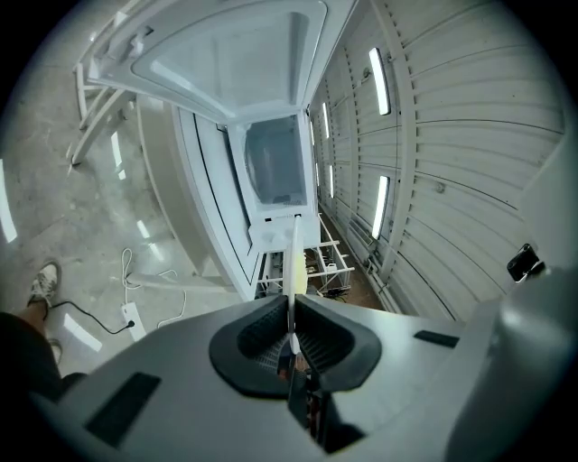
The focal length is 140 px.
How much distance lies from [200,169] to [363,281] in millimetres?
3406

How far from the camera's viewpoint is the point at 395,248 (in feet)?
7.29

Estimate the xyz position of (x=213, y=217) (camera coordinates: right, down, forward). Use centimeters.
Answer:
(-16.6, -3.0, 28.2)

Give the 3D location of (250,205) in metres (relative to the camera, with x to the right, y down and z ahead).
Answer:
(-0.121, -0.080, 0.426)

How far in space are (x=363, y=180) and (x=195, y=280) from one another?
3.78 m

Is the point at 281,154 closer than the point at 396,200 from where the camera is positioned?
Yes

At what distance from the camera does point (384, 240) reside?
2.53 meters

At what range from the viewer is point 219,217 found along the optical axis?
0.30m

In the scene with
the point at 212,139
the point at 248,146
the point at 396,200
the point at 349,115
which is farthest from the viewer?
the point at 349,115

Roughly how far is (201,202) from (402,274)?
314.0cm

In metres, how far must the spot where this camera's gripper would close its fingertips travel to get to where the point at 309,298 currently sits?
0.02

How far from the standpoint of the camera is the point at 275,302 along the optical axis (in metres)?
0.09

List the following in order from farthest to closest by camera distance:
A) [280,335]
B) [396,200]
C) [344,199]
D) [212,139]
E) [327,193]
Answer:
[327,193]
[344,199]
[396,200]
[212,139]
[280,335]

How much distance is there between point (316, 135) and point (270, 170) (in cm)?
489.1

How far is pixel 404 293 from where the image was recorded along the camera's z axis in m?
2.04

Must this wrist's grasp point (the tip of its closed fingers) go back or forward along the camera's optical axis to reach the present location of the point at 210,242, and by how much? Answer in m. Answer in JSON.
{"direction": "forward", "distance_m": 0.177}

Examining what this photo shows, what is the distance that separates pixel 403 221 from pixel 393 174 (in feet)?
2.81

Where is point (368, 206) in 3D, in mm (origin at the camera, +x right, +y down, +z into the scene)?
(1988, -604, 3122)

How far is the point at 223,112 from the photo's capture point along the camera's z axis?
23.3 cm

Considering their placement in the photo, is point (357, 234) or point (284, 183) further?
point (357, 234)

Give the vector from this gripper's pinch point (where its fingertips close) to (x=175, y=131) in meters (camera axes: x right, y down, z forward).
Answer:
(-0.213, -0.234, 0.064)

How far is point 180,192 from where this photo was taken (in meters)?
0.38

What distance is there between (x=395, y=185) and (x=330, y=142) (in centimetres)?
265.9

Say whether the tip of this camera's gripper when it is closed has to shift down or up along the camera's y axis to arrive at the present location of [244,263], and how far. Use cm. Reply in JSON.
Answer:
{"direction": "down", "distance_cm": 4.9}

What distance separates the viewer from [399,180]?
1.88m

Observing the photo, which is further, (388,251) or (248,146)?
(388,251)

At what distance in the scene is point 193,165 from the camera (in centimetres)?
22.0
